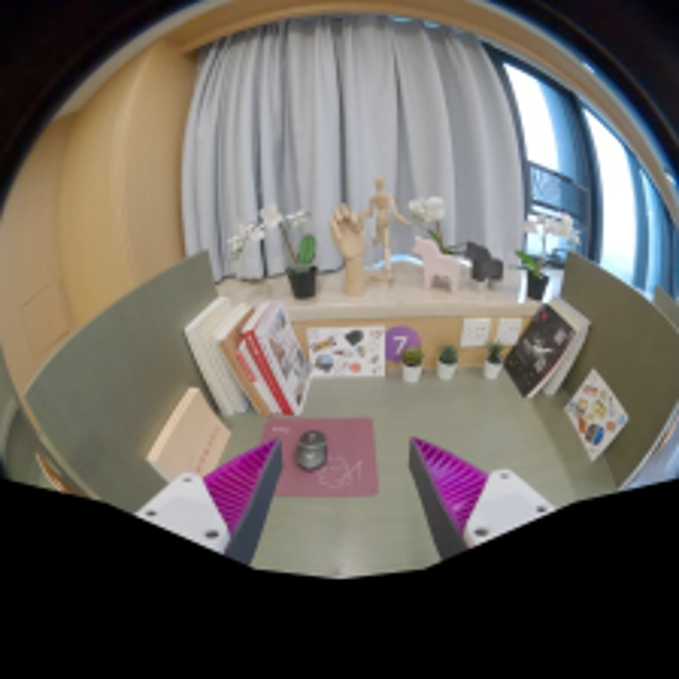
depth of pixel (553,444)
Answer in m. Number only. Answer: 0.44
pixel (325,344) vs pixel (213,334), which is further away Answer: pixel (325,344)
Along the optical axis, what's the offset from pixel (344,244) to pixel (498,244)? Answer in m. Number only. Answer: 0.24
So how far away from us is pixel (462,356) in this picture? Answer in m. Number only. Answer: 0.74
